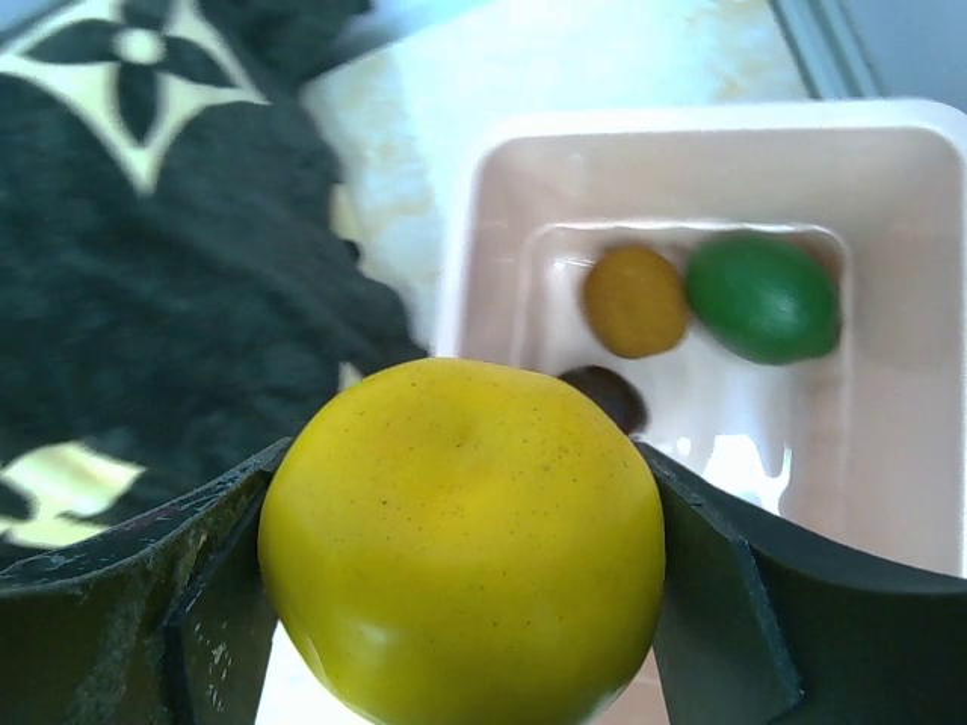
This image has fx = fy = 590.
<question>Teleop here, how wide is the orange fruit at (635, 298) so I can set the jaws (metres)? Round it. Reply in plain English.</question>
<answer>From the image, the width of the orange fruit at (635, 298) is estimated at 0.06 metres.</answer>
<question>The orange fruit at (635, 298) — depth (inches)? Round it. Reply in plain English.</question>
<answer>The orange fruit at (635, 298) has a depth from the camera of 14 inches.</answer>
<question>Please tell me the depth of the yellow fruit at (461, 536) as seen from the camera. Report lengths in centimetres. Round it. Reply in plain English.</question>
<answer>In this image, the depth of the yellow fruit at (461, 536) is roughly 9 centimetres.</answer>
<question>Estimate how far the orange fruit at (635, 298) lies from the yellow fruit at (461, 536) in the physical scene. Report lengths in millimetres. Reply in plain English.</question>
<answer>From the yellow fruit at (461, 536) to the orange fruit at (635, 298) it is 280 millimetres.</answer>
